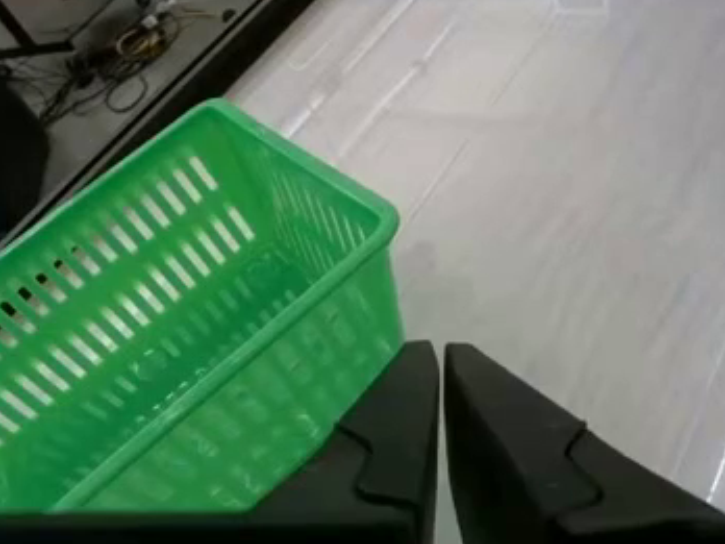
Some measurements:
After a 6.6 centimeters push forward along its pointing axis, is the end effector still shy of the green basket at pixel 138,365? Reply YES or NO. Answer: YES
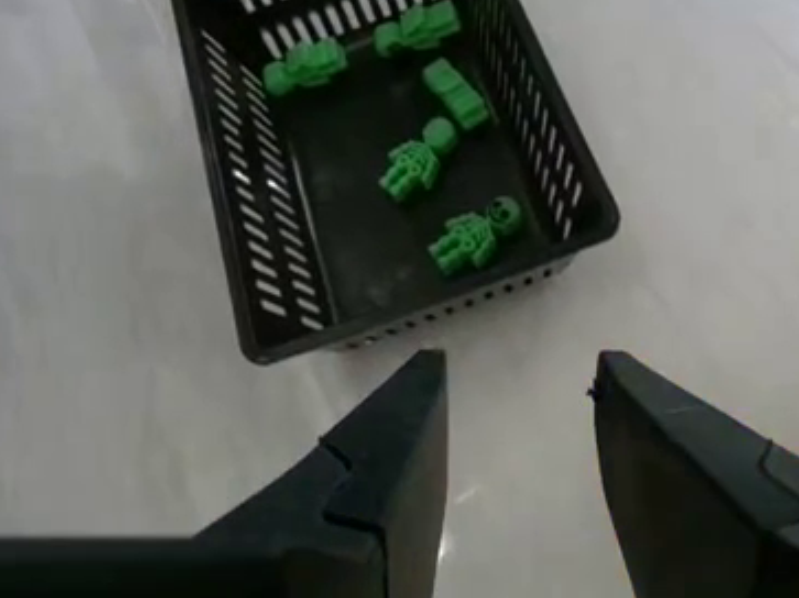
After a 6 centimeters push forward along its pointing axis, is the end effector still shy of the black basket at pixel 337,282? Reply YES or NO. Answer: YES
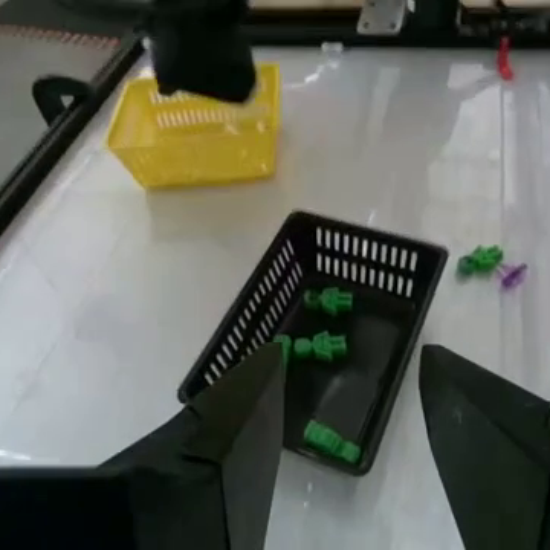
After a 24 centimeters push forward along its pointing axis, is the end effector still shy of the yellow basket at pixel 187,139? Reply YES or NO. Answer: YES
